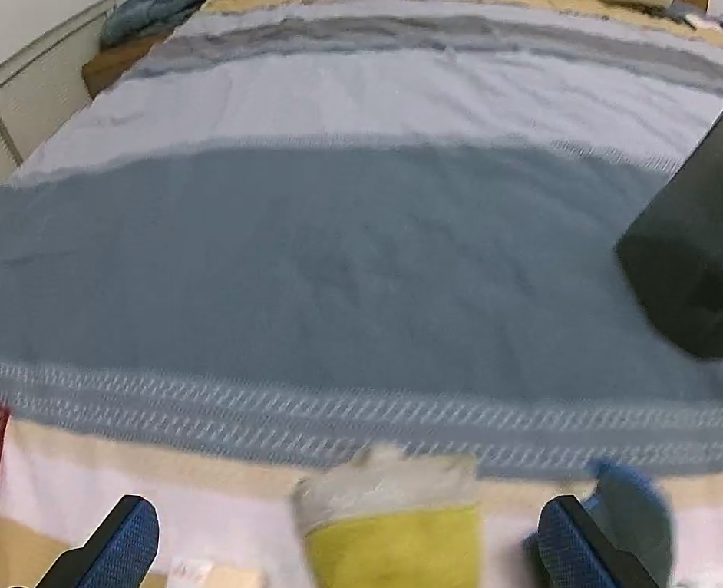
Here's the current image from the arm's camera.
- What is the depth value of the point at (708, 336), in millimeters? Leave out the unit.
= 264
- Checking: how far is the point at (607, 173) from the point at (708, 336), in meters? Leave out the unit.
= 0.216
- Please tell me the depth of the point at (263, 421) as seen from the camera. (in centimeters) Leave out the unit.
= 26.8
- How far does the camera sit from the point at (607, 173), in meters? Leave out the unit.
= 0.421
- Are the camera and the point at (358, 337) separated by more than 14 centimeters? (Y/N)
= Y
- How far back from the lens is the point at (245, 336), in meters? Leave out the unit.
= 0.311
